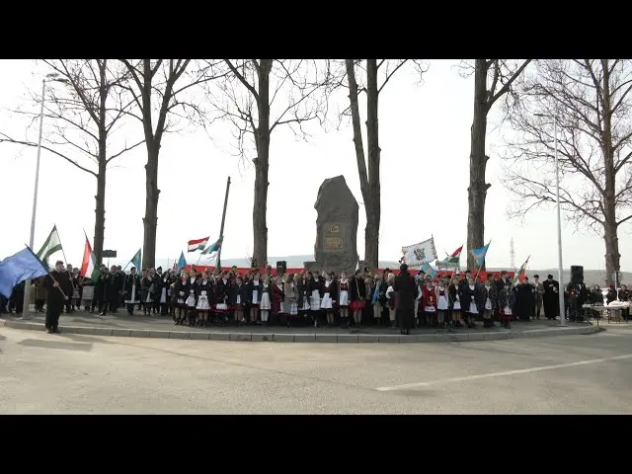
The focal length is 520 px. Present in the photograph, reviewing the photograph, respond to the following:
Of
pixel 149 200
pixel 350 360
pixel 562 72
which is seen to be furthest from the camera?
pixel 562 72

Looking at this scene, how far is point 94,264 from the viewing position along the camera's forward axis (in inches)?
769

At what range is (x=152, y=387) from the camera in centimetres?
730

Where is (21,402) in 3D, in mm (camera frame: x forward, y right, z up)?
(6285, -3592, -2015)

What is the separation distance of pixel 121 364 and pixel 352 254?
1334cm

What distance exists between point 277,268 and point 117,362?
12160 millimetres

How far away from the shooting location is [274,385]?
757 centimetres

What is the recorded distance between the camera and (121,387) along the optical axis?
727cm

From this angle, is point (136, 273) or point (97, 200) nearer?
point (136, 273)

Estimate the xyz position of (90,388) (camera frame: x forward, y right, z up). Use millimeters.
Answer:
(7176, -3139, -2109)

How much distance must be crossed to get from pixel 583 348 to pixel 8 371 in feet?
40.2

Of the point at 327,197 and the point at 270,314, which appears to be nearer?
the point at 270,314

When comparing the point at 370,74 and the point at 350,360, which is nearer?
the point at 350,360

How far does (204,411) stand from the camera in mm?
5977

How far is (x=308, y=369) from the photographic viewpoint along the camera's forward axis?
29.5 ft

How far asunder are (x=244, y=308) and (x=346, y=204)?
741 cm

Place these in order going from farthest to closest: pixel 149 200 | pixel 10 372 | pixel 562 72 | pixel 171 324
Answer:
pixel 562 72, pixel 149 200, pixel 171 324, pixel 10 372

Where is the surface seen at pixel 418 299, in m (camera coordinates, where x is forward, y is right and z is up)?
(15.69, 3.11, -1.91)

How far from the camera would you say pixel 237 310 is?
16250 millimetres

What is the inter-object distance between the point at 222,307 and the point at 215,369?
7261 mm

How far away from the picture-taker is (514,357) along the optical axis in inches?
423

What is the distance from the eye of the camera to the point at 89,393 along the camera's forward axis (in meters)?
6.87

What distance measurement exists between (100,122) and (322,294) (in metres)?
18.3
